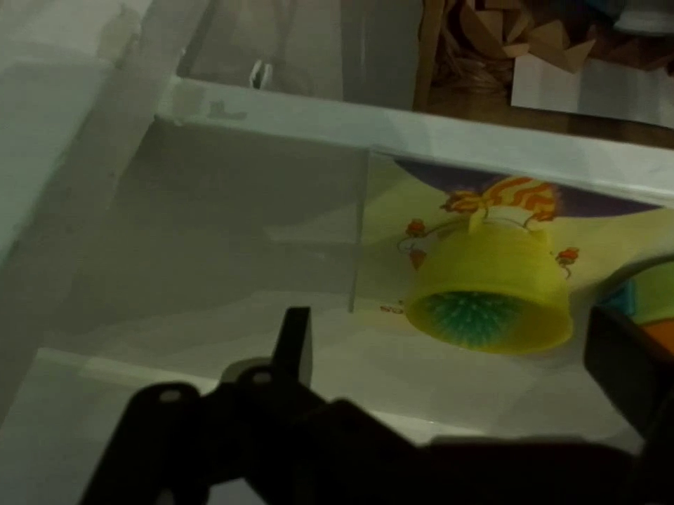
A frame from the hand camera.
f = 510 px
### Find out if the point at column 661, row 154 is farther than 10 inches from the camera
No.

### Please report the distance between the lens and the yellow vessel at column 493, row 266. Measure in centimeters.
17.1 centimeters.

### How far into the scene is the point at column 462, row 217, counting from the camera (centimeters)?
Its depth is about 18.9 centimeters.

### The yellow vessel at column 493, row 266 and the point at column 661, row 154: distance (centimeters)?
About 6.6 centimeters, straight-line.

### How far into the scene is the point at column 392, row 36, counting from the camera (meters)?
I'd estimate 0.464 meters.

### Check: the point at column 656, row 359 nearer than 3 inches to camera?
No.

